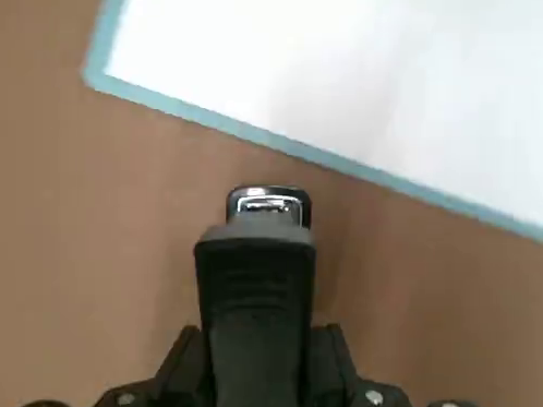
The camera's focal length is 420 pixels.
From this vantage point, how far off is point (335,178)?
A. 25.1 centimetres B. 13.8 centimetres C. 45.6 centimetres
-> A
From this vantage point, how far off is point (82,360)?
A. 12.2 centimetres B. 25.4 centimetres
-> B
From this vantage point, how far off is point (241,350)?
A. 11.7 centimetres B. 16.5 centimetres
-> A
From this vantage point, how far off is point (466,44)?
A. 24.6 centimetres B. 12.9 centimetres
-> A
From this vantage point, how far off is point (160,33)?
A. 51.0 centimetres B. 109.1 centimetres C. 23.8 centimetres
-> C
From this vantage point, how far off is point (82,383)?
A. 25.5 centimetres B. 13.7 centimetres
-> A
